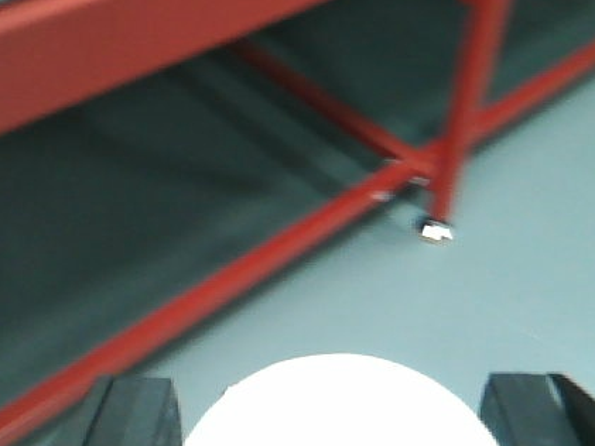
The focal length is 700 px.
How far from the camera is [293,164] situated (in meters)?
1.62

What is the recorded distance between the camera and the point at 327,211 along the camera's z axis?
1.38 metres

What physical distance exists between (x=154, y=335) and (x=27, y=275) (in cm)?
36.7

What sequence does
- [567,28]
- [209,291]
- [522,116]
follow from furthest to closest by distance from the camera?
1. [567,28]
2. [522,116]
3. [209,291]

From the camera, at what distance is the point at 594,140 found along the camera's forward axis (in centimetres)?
174.8

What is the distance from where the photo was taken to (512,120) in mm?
1788

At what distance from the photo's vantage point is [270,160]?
1629 mm

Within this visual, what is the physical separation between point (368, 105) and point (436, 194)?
1.322ft

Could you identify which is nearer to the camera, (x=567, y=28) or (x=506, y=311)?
(x=506, y=311)

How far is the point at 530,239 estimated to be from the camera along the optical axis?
1.51 metres

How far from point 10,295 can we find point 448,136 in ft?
2.94

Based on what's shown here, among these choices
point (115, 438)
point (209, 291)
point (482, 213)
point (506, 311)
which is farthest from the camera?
point (482, 213)

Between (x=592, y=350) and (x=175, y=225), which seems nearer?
(x=592, y=350)

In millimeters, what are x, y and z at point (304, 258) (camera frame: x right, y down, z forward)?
(15, 75, 1456)

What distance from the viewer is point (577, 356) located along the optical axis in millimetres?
1308

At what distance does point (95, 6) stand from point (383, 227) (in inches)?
39.80

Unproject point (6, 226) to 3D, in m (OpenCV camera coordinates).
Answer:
(-0.600, 0.008, 1.480)

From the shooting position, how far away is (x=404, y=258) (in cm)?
146.4

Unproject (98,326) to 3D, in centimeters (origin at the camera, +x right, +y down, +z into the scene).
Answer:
(-36.8, 19.3, 131.1)

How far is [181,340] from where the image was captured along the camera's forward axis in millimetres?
1306

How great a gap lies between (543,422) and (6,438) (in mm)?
1116

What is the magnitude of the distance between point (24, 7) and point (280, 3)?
11.96 inches

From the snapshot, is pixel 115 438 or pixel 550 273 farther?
pixel 550 273
